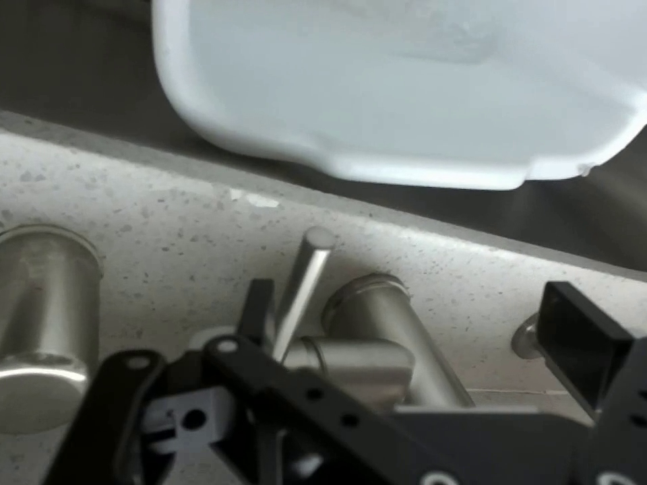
the surface at (337,132) compared to the short metal cylinder near (31,322), nearer ... the short metal cylinder near (31,322)
the surface at (321,170) distance to camera ... 25.8 cm
range the surface at (223,302) to the short metal cylinder near (31,322) ... 9.9 cm
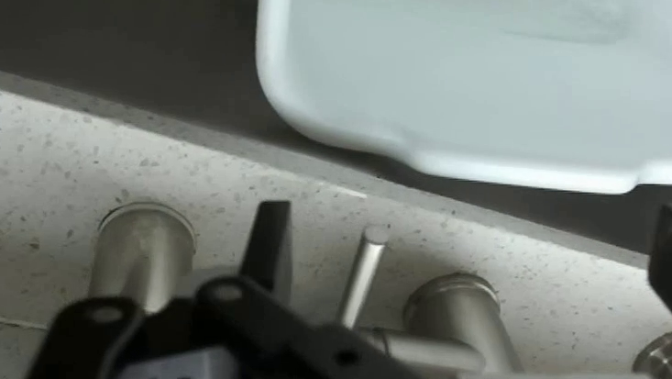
the surface at (479,2) compared to the surface at (574,135), nearer ... the surface at (574,135)
the surface at (335,18) distance to camera ... 42.2 cm
range the surface at (335,18) to the surface at (66,107) ... 19.4 cm
